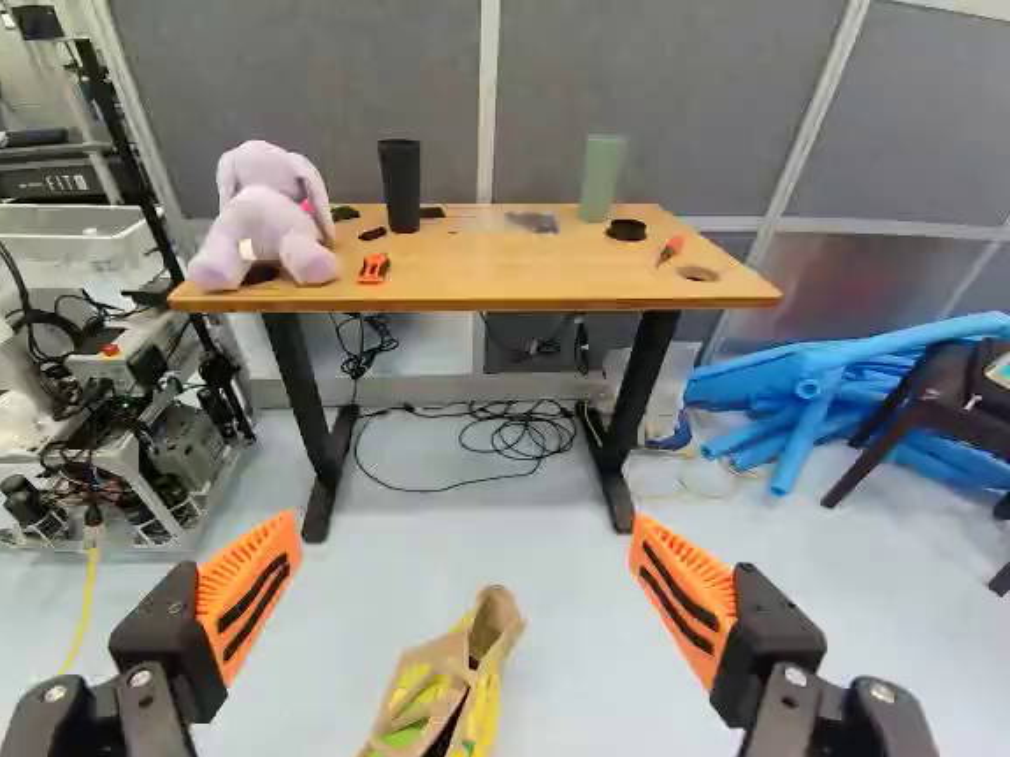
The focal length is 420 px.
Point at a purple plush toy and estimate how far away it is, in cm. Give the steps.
Pixel: (267, 218)
Edge pixels: (255, 141), (262, 264)
Apparent span = √((262 − 255)² + (264 − 141)²) = 123 px
Actual span ≈ 21.2 cm
Distance = focal length × actual span / apparent span = 420 × 21.2 / 123 = 72.4 cm
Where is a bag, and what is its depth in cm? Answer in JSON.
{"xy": [469, 747], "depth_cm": 61.3}
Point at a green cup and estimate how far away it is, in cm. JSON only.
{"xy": [601, 176], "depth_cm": 100.3}
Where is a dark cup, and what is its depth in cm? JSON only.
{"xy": [399, 185], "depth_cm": 86.0}
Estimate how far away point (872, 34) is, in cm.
95.1
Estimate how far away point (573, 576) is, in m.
1.08
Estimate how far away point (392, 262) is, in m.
0.80
